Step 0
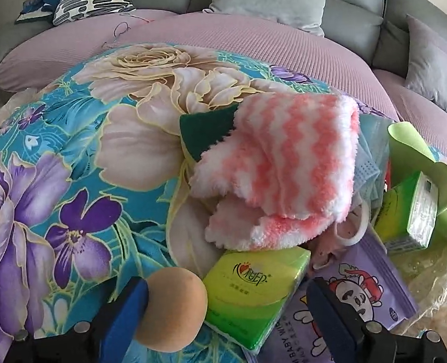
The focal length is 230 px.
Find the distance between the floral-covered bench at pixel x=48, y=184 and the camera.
0.162 m
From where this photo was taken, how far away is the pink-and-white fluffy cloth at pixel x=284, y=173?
0.109 m
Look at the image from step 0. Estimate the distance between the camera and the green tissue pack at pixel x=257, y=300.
0.103 m
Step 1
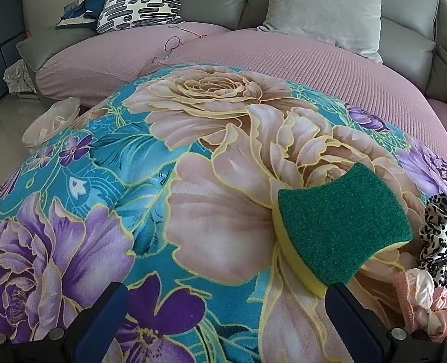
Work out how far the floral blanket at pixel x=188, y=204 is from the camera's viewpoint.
0.174 m
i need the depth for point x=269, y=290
0.135 m
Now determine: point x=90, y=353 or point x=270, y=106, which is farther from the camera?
point x=270, y=106
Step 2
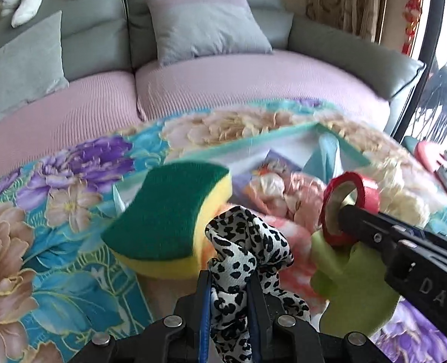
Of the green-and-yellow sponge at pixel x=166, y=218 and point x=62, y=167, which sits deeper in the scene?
point x=62, y=167
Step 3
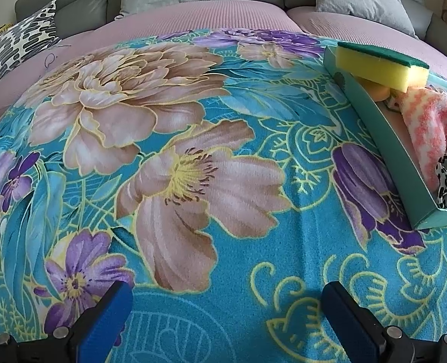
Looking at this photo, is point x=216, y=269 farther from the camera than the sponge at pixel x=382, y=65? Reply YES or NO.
NO
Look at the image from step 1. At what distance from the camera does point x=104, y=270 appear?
0.139 m
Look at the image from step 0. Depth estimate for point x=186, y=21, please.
0.540 m
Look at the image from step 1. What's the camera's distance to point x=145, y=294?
0.129 m
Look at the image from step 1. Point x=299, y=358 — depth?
0.105 m
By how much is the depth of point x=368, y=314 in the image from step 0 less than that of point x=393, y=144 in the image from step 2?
0.252 m
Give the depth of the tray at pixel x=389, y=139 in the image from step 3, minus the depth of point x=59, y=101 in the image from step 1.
-0.617 m
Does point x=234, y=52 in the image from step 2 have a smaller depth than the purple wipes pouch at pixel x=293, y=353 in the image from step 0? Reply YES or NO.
NO
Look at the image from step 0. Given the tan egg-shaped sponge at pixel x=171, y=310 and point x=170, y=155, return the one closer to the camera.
the tan egg-shaped sponge at pixel x=171, y=310
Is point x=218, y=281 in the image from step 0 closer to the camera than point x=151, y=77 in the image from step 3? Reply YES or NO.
YES
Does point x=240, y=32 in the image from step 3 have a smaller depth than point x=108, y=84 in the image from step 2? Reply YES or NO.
YES
